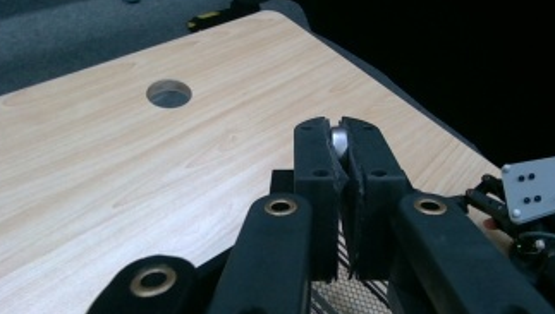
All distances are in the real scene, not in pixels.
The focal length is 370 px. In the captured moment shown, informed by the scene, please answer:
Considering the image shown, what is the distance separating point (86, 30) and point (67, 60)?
0.656 feet

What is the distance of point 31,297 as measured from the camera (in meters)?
0.287

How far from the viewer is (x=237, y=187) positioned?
14.79 inches

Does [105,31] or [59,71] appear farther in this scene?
[105,31]

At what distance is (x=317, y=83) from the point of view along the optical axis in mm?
503

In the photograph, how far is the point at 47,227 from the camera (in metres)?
0.323

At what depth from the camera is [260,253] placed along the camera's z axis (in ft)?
0.208

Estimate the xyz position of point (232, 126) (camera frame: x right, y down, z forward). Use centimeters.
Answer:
(-4.9, -3.5, 42.9)

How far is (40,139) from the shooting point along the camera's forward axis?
0.379m

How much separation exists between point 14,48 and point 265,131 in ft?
4.535

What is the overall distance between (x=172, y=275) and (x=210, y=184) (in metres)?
0.315

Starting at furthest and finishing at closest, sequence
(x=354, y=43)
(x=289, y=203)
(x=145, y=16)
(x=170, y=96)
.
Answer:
(x=145, y=16) > (x=354, y=43) > (x=170, y=96) > (x=289, y=203)

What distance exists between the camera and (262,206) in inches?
3.01

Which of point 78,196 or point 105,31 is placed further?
point 105,31

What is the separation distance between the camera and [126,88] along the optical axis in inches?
17.36

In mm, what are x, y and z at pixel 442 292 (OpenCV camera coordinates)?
(26, 22, 57)

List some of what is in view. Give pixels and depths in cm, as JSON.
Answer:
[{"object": "silver handle", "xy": [339, 139], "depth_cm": 10.9}]

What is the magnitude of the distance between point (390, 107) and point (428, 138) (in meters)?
0.066
